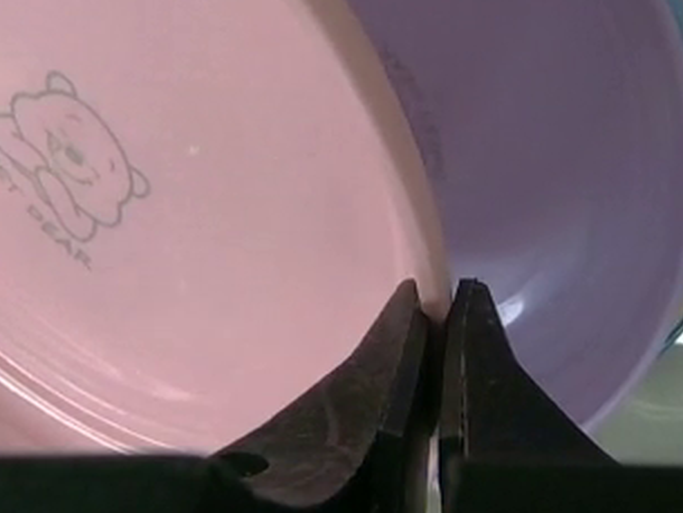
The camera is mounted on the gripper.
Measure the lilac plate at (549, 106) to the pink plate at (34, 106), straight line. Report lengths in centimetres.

Estimated: 11.4 cm.

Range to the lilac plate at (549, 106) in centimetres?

The depth is 20.9 cm.

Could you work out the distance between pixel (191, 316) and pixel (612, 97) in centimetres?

About 10.5 cm apart.

